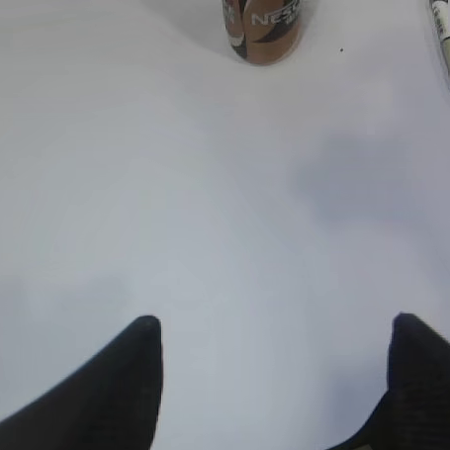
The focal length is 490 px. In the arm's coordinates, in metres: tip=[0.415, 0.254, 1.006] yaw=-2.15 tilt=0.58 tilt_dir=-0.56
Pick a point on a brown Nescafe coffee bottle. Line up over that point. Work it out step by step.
Brown Nescafe coffee bottle: at (262, 27)
Going straight down, the gripper lands at: (274, 334)
Error right in the picture ~ -0.010 m
Error up in the picture ~ 0.206 m
Picture right, in the arm's axes = (cos(yaw), sin(yaw)) = (cos(-2.15), sin(-2.15)) = (-0.547, -0.837)
Picture up, in the arm's axes = (-sin(yaw), cos(yaw)) = (0.837, -0.547)
Move = error right * picture right + error up * picture up = -0.010 * (-0.547, -0.837) + 0.206 * (0.837, -0.547) = (0.178, -0.104) m
Target = tip + move = (0.415, 0.254) + (0.178, -0.104) = (0.593, 0.150) m
Length of the move = sqrt(0.178**2 + (-0.104)**2) = 0.206 m
Lined up already (within 0.02 m)? 0.206 >= 0.02, so no
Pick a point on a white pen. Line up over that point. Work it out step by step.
White pen: at (449, 44)
Going straight down, the gripper lands at: (274, 334)
Error right in the picture ~ 0.135 m
Error up in the picture ~ 0.226 m
Picture right, in the arm's axes = (cos(yaw), sin(yaw)) = (cos(-2.15), sin(-2.15)) = (-0.547, -0.837)
Picture up, in the arm's axes = (-sin(yaw), cos(yaw)) = (0.837, -0.547)
Move = error right * picture right + error up * picture up = 0.135 * (-0.547, -0.837) + 0.226 * (0.837, -0.547) = (0.115, -0.237) m
Target = tip + move = (0.415, 0.254) + (0.115, -0.237) = (0.530, 0.017) m
Length of the move = sqrt(0.115**2 + (-0.237)**2) = 0.263 m
Lined up already (within 0.02 m)? 0.263 >= 0.02, so no
